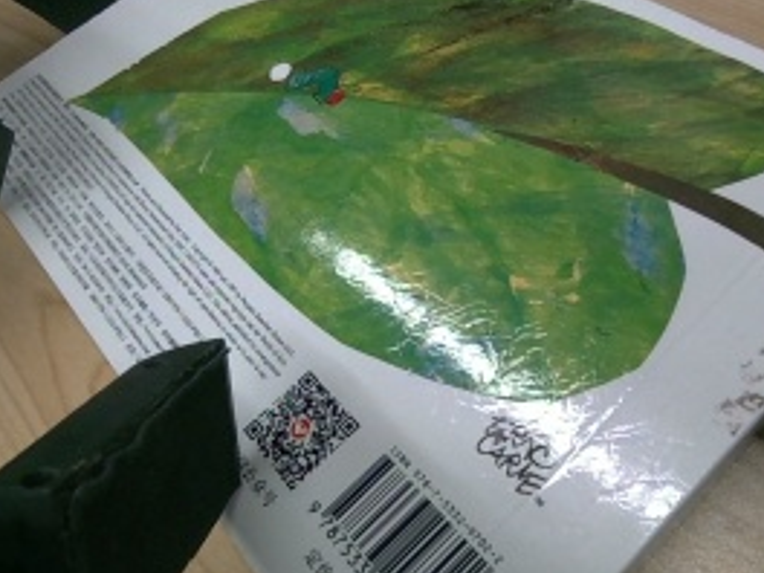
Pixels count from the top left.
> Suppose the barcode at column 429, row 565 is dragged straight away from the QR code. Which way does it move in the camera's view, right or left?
right
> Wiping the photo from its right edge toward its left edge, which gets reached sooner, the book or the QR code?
the book
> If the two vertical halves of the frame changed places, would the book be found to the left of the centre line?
yes
